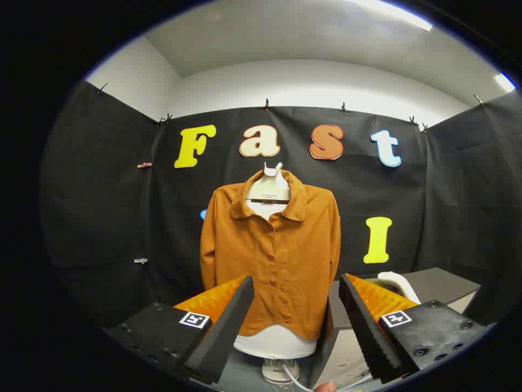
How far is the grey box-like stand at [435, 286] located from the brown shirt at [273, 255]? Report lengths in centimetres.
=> about 58.2 cm
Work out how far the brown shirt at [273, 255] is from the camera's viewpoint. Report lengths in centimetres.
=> about 48.0 cm
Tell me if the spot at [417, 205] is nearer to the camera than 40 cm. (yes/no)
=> no
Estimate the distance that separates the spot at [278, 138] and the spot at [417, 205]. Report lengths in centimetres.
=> about 97.1 cm
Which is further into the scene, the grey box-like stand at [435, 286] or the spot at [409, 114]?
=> the spot at [409, 114]
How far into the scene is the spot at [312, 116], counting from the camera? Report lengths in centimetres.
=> about 96.1 cm
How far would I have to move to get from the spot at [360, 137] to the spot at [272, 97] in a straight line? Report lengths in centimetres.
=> about 66.0 cm
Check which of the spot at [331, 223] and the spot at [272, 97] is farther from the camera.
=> the spot at [272, 97]
